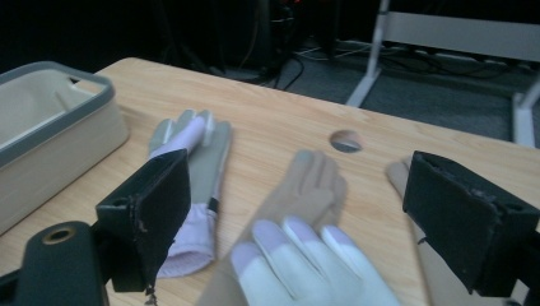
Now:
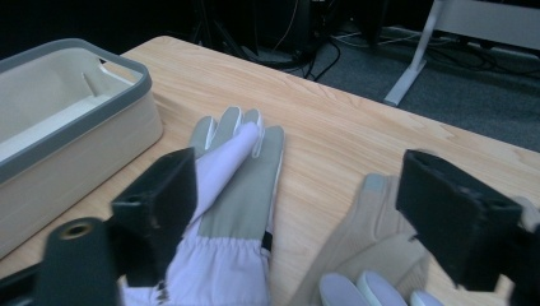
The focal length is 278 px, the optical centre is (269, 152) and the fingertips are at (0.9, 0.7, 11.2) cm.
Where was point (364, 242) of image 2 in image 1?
[291, 199]
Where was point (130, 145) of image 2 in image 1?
[99, 146]
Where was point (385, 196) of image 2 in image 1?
[309, 165]
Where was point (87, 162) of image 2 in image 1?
[61, 160]
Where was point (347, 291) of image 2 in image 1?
[271, 229]
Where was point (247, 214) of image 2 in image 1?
[197, 186]
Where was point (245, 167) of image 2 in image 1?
[195, 153]
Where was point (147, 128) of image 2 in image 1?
[113, 130]
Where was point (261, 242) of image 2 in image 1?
[208, 205]
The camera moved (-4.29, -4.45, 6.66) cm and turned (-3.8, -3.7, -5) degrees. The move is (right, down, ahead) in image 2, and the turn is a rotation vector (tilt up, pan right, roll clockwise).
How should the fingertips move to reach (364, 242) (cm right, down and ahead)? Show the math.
Match in image 1: (291, 199)
Lens distortion: small
With the camera's turn undone = (291, 199) rotated by (3.8, 3.7, 5) degrees = (305, 183)
Shift in x = 305 − 364 = -59 px
Pixels from centre = 305 − 269 = 36 px
Depth = (focal length × move right − pixels from centre × move ahead) / shift = (278 × (-4.29) − 36 × 6.66) / (-59) = (-1192.62 − 239.76) / (-59) = -1432.38 / (-59) = 24.3 cm
Right of the camera = (x − centre x) × depth / focal length = (364 − 269) × 24.3 / 278 = 8.3 cm
Down from the camera = (y − centre y) × depth / focal length = (242 − 152) × 24.3 / 278 = 7.9 cm
Offset = (right, down, depth) − fingertips = (8.3, 7.9, 24.3) − (0.9, 0.7, 11.2) = (7.4, 7.2, 13.1) cm
Between the fingers? no
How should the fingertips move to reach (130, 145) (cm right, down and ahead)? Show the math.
Match in image 1: (99, 146)
Lens distortion: small
With the camera's turn undone = (99, 146) rotated by (3.8, 3.7, 5) degrees = (124, 114)
Shift in y = 114 − 145 = -31 px
Pixels from centre = 114 − 152 = -38 px
Depth = (focal length × move down − pixels from centre × move ahead) / shift = (278 × (-4.45) − (-38) × 6.66) / (-31) = (-1237.1 − (-253.08)) / (-31) = -984.02 / (-31) = 31.7 cm
Right of the camera = (x − centre x) × depth / focal length = (130 − 269) × 31.7 / 278 = -15.9 cm
Down from the camera = (y − centre y) × depth / focal length = (145 − 152) × 31.7 / 278 = -0.8 cm
Offset = (right, down, depth) − fingertips = (-15.9, -0.8, 31.7) − (0.9, 0.7, 11.2) = (-16.8, -1.5, 20.5) cm
Between the fingers? no
